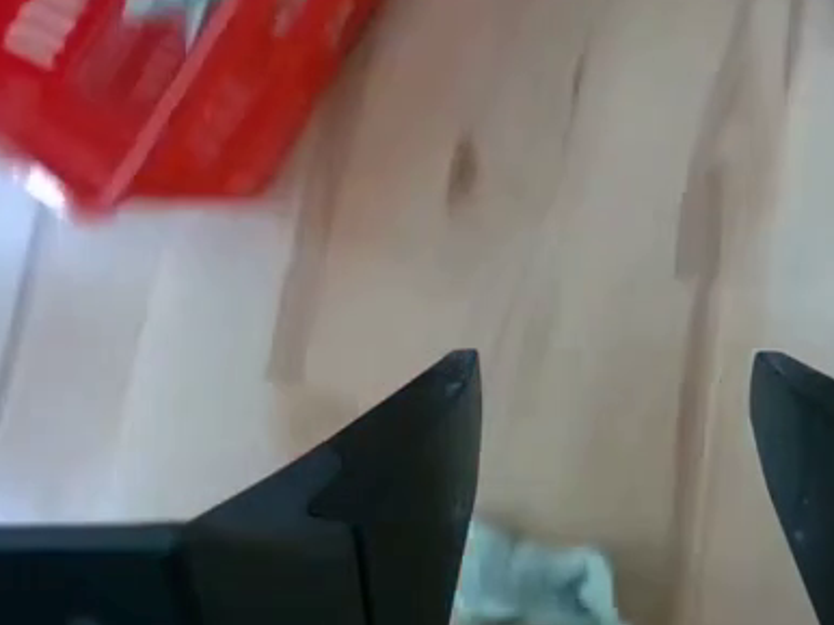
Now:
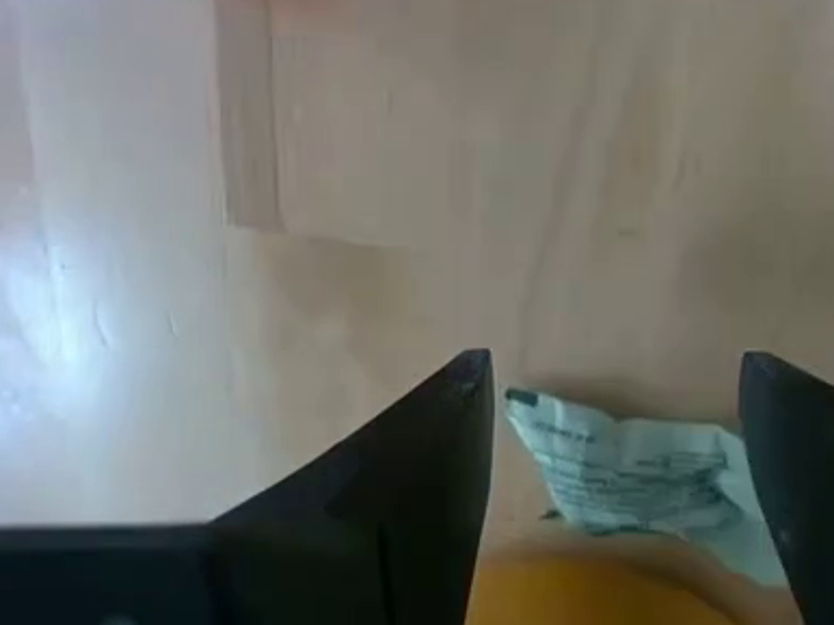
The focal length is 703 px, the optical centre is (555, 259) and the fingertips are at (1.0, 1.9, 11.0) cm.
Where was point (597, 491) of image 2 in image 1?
[489, 594]
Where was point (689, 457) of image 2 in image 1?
[561, 571]
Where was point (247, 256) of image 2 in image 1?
[269, 402]
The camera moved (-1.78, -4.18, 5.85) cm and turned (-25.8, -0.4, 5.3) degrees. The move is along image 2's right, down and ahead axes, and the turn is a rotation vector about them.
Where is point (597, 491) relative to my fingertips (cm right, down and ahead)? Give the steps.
Match in image 1: (489, 594)
Lens distortion: small
Without the rotation = (489, 594) rotated by (25.8, 0.4, -5.3) degrees = (515, 259)
Disparity in y = 259 − 491 = -232 px
Pixels from centre = 259 − 259 = 0 px
Depth = (focal length × move down − pixels from centre × move ahead) ÷ disparity = (703 × (-4.18) − 0 × 5.85) ÷ (-232) = (-2938.54 − 0) ÷ (-232) = -2938.54 ÷ (-232) = 12.7 cm
Right of the camera = (x − centre x) × depth ÷ focal length = (597 − 555) × 12.7 ÷ 703 = 0.8 cm
Down from the camera = (y − centre y) × depth ÷ focal length = (491 − 259) × 12.7 ÷ 703 = 4.2 cm
Offset = (right, down, depth) − fingertips = (0.8, 4.2, 12.7) − (1.0, 1.9, 11.0) = (-0.2, 2.3, 1.7) cm
Would the fingertips close on that exact spot? no
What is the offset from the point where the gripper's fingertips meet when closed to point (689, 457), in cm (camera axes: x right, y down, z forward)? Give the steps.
Match in image 1: (561, 571)
Lens distortion: small
Without the rotation = (561, 571) rotated by (25.8, 0.4, -5.3) degrees = (578, 235)
Disparity in y = 235 − 457 = -222 px
Pixels from centre = 235 − 259 = -24 px
Depth = (focal length × move down − pixels from centre × move ahead) ÷ disparity = (703 × (-4.18) − (-24) × 5.85) ÷ (-222) = (-2938.54 − (-140.4)) ÷ (-222) = -2798.14 ÷ (-222) = 12.6 cm
Right of the camera = (x − centre x) × depth ÷ focal length = (689 − 555) × 12.6 ÷ 703 = 2.4 cm
Down from the camera = (y − centre y) × depth ÷ focal length = (457 − 259) × 12.6 ÷ 703 = 3.5 cm
Offset = (right, down, depth) − fingertips = (2.4, 3.5, 12.6) − (1.0, 1.9, 11.0) = (1.4, 1.6, 1.6) cm
Would the fingertips close on that exact spot? no
